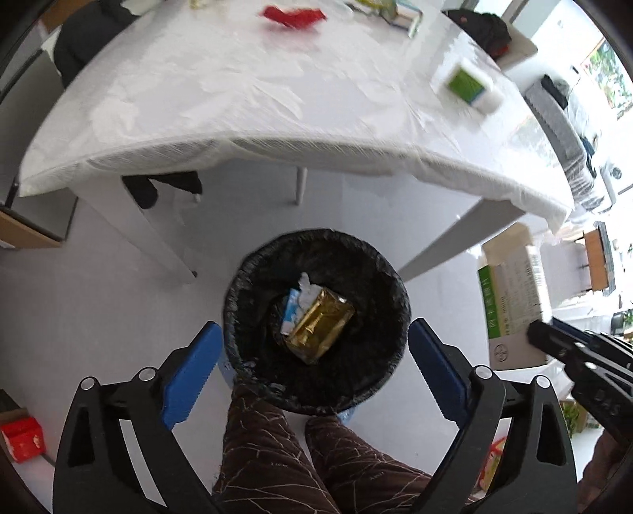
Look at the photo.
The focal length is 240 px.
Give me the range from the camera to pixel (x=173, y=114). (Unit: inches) About 5.4 inches from the camera.
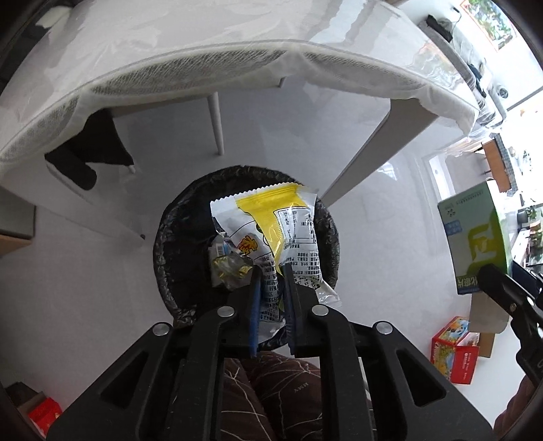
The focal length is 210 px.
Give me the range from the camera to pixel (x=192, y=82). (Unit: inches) About 3.9 inches from the camera.
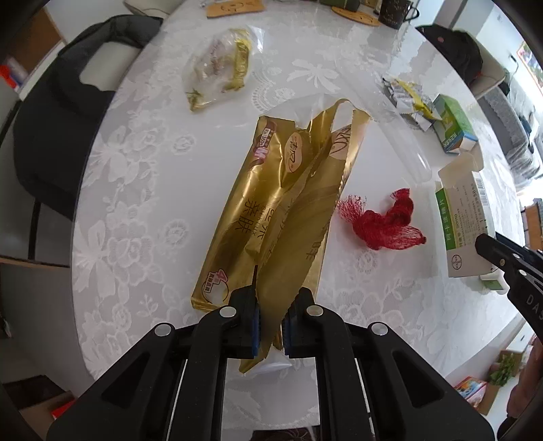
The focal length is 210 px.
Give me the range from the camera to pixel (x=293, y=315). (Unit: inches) About 3.0 inches from the camera.
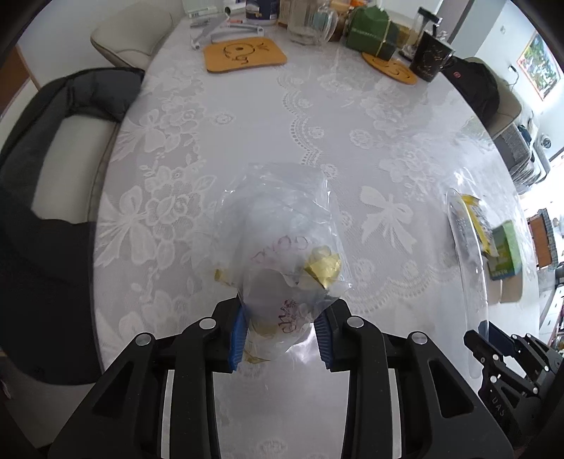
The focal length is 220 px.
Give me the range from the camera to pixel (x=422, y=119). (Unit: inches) About 10.9 inches from the camera.
